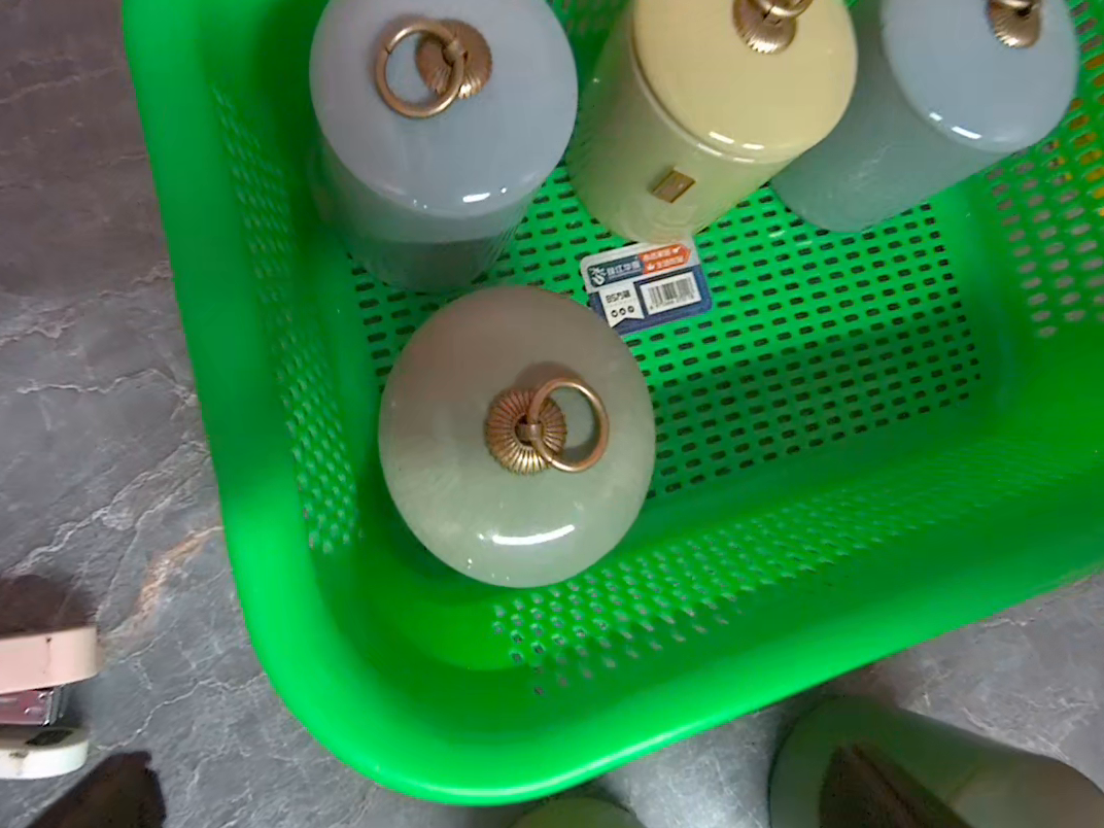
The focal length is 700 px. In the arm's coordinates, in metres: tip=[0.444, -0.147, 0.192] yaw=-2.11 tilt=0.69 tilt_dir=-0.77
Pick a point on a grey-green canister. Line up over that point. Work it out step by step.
Grey-green canister: pixel (516, 440)
Spot straight below the gripper: (420, 652)
Error right in the image ≈ 0.022 m
Error up in the image ≈ 0.054 m
Image right, in the arm's axes = (cos(yaw), sin(yaw)) = (cos(-2.11), sin(-2.11)) = (-0.513, -0.858)
Image up, in the arm's axes = (-sin(yaw), cos(yaw)) = (0.858, -0.513)
Move = error right × image right + error up × image up = 0.022 × (-0.513, -0.858) + 0.054 × (0.858, -0.513) = (0.035, -0.047) m
New position = tip + move = (0.444, -0.147) + (0.035, -0.047) = (0.479, -0.194) m
Length of the move = √(0.035² + (-0.047)²) = 0.059 m
Already lined up (within 0.02 m)? 0.059 ≥ 0.02, so no
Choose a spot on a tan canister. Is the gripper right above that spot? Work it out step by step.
Tan canister: pixel (739, 43)
Spot straight below the gripper: (420, 652)
Error right in the image ≈ 0.094 m
Error up in the image ≈ 0.172 m
Image right, in the arm's axes = (cos(yaw), sin(yaw)) = (cos(-2.11), sin(-2.11)) = (-0.513, -0.858)
Image up, in the arm's axes = (-sin(yaw), cos(yaw)) = (0.858, -0.513)
Move = error right × image right + error up × image up = 0.094 × (-0.513, -0.858) + 0.172 × (0.858, -0.513) = (0.099, -0.169) m
New position = tip + move = (0.444, -0.147) + (0.099, -0.169) = (0.543, -0.316) m
Length of the move = √(0.099² + (-0.169)²) = 0.196 m
Lined up (within 0.02 m)? 0.196 ≥ 0.02, so no
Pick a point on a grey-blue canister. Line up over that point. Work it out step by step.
Grey-blue canister: pixel (441, 87)
Spot straight below the gripper: (420, 652)
Error right in the image ≈ 0.000 m
Error up in the image ≈ 0.146 m
Image right, in the arm's axes = (cos(yaw), sin(yaw)) = (cos(-2.11), sin(-2.11)) = (-0.513, -0.858)
Image up, in the arm's axes = (-sin(yaw), cos(yaw)) = (0.858, -0.513)
Move = error right × image right + error up × image up = 0.000 × (-0.513, -0.858) + 0.146 × (0.858, -0.513) = (0.125, -0.075) m
New position = tip + move = (0.444, -0.147) + (0.125, -0.075) = (0.569, -0.222) m
Length of the move = √(0.125² + (-0.075)²) = 0.146 m
Already lined up (within 0.02 m)? 0.146 ≥ 0.02, so no
